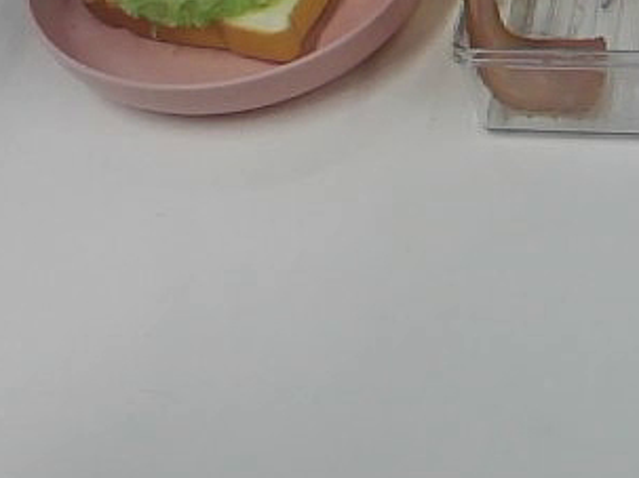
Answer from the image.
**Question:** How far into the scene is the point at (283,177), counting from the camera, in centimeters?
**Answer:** 46.9 centimeters

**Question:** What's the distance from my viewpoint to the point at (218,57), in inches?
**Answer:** 20.4 inches

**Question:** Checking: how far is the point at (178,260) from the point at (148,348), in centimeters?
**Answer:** 4.4 centimeters

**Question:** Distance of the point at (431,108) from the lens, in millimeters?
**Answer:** 476 millimeters

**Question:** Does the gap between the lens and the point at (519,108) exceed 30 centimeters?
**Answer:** Yes

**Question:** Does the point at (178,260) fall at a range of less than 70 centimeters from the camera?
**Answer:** Yes

